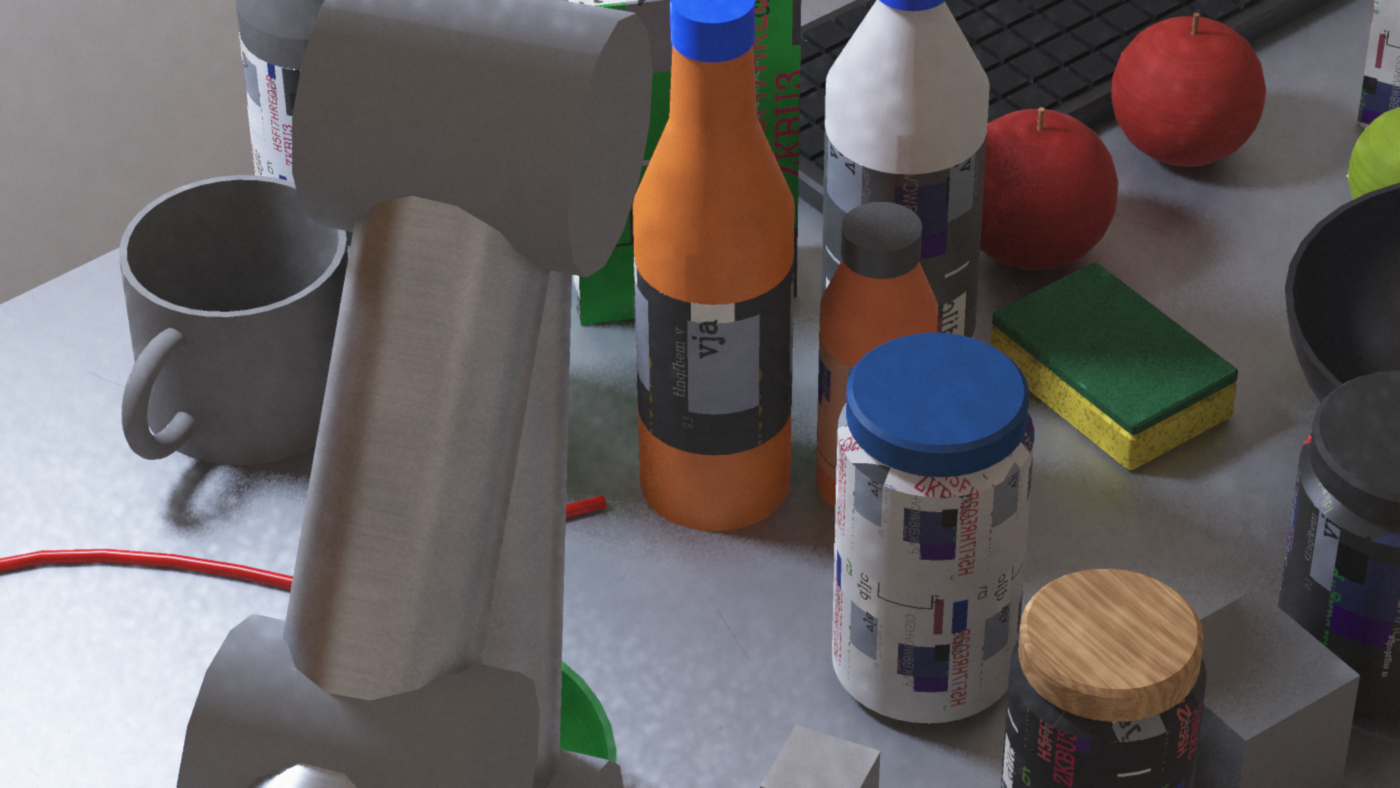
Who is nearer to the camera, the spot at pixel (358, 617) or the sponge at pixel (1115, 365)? spot at pixel (358, 617)
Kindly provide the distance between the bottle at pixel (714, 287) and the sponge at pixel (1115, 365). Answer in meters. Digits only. 0.20
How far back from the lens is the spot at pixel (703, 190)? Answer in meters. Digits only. 1.27
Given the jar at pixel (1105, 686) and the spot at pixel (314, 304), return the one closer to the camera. jar at pixel (1105, 686)
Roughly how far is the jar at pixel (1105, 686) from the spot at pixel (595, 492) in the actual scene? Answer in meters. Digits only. 0.31
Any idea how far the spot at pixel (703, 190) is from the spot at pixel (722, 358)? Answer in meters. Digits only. 0.07
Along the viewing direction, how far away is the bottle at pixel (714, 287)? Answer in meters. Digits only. 1.29
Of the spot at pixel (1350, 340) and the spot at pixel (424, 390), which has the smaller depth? spot at pixel (424, 390)
